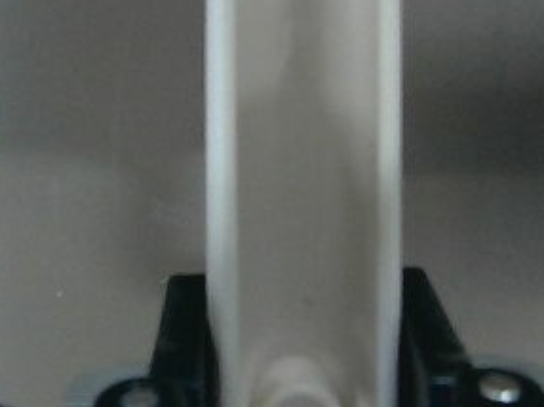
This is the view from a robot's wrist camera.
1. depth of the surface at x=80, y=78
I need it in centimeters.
Looks like 20.7 cm.
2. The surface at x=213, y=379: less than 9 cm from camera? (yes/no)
No.
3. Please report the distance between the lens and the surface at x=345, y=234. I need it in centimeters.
Close to 16.3 cm.
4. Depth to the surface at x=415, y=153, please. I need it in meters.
0.218 m from the camera.
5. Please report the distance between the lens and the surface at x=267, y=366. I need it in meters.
Somewhere near 0.164 m.
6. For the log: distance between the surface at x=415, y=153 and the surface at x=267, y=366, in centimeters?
Best guess: 7.6 cm.
